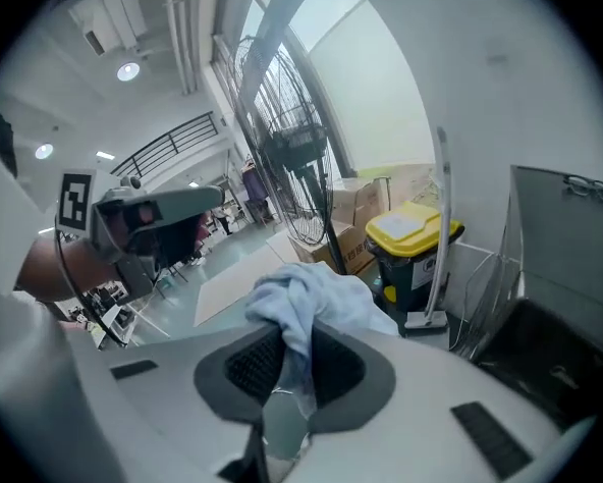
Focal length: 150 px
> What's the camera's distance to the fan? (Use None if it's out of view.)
About 0.51 meters
